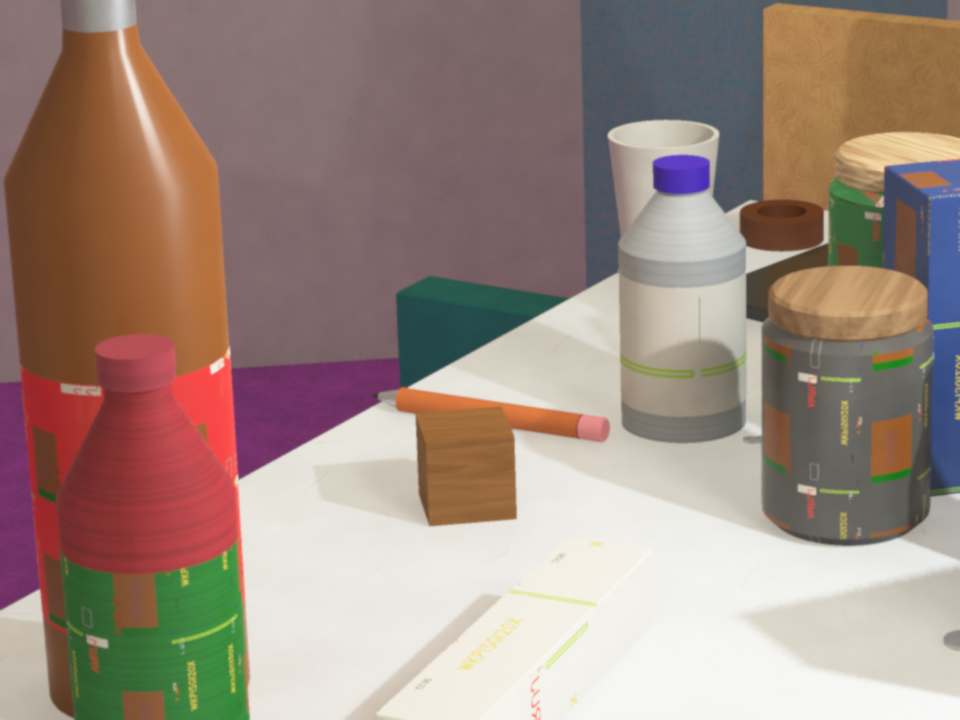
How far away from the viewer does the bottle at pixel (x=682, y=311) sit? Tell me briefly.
Looks like 4.9 ft.
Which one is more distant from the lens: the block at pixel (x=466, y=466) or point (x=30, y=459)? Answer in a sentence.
I think the block at pixel (x=466, y=466).
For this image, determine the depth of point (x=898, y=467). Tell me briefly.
Estimated at 4.5 ft.
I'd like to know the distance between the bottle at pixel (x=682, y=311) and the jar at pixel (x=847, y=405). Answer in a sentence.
That's roughly 0.5 ft.
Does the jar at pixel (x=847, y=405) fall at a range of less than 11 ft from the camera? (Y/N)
Y
